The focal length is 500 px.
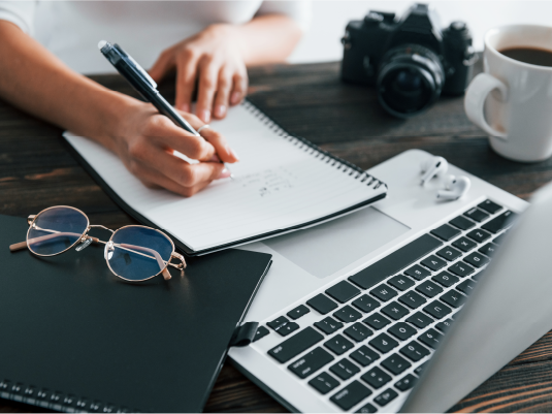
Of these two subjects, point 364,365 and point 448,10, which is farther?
point 448,10

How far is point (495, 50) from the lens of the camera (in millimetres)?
676

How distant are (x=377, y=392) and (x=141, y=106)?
1.49ft

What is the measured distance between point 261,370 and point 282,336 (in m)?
0.04

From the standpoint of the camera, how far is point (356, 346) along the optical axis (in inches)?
16.4

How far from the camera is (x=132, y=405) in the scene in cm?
36

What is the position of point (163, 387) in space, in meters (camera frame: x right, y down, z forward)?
(-0.08, 0.13, 0.37)

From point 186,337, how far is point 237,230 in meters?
0.15

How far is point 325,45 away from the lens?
2.40m

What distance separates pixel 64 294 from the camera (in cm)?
44

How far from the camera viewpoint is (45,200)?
23.8 inches

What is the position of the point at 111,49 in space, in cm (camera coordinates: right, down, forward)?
(-18, -17, 54)

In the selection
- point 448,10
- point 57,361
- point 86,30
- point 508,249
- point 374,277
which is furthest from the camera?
point 448,10

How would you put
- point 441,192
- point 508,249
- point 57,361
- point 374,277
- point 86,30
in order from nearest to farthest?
point 508,249 < point 57,361 < point 374,277 < point 441,192 < point 86,30

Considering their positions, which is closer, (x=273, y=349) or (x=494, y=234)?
(x=273, y=349)

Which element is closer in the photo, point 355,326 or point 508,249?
point 508,249

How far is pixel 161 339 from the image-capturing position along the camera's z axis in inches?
16.0

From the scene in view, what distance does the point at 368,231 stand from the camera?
56cm

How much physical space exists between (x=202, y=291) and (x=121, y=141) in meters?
0.26

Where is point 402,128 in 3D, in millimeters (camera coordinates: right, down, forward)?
(192, -119, 756)

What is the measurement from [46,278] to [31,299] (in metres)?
0.03

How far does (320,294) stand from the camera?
47cm

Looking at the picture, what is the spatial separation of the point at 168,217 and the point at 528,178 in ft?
1.54
